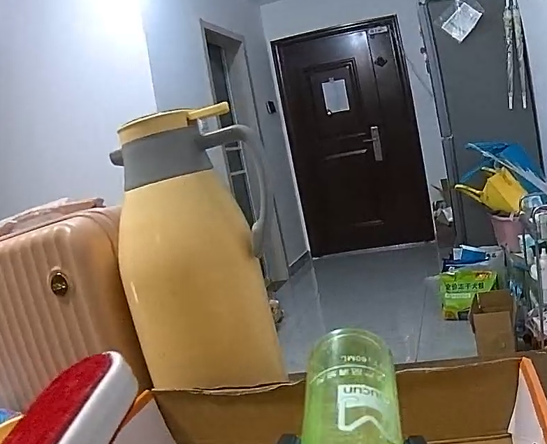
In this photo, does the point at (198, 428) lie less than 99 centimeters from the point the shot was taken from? yep
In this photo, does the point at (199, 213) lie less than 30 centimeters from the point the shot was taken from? nope
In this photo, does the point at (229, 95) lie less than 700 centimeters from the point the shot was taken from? yep
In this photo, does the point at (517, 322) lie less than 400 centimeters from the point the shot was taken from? yep
